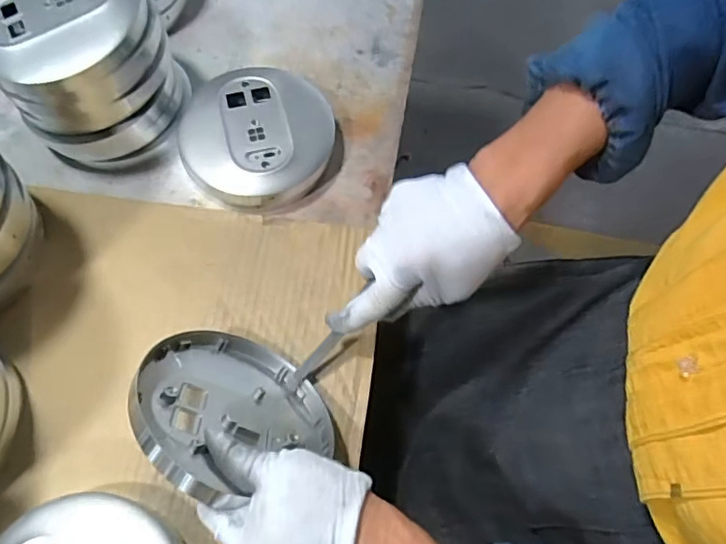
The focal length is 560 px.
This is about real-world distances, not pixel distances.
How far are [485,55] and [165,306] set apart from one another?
1.316 m

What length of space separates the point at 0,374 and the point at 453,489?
1.155 feet

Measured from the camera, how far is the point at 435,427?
0.476 meters

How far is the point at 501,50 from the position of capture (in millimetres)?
1537

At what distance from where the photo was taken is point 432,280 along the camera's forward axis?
14.38 inches

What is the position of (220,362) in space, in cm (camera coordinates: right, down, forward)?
(-10.6, 6.7, 40.5)

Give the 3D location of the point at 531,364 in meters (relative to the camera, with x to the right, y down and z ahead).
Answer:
(0.140, 0.078, 0.480)

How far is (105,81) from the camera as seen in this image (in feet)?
1.361

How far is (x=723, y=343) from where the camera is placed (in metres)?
0.262

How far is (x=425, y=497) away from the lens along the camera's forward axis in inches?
18.09

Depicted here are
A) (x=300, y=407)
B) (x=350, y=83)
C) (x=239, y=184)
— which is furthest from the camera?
(x=350, y=83)

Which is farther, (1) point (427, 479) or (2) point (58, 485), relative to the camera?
(1) point (427, 479)

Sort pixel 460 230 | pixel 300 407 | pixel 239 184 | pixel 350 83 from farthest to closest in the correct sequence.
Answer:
pixel 350 83, pixel 239 184, pixel 300 407, pixel 460 230

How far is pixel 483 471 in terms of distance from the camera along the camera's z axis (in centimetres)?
45.3

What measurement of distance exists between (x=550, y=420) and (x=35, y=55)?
0.454m

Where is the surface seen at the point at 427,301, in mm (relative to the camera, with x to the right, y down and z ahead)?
(44, 20, 390)

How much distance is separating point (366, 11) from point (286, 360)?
1.257 ft

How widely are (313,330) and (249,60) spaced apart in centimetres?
29.8

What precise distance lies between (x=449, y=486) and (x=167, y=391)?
234mm

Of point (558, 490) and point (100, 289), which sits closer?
point (558, 490)

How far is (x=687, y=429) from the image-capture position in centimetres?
27.1

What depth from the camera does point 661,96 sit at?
34.9 centimetres

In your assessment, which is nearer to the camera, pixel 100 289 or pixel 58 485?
pixel 58 485
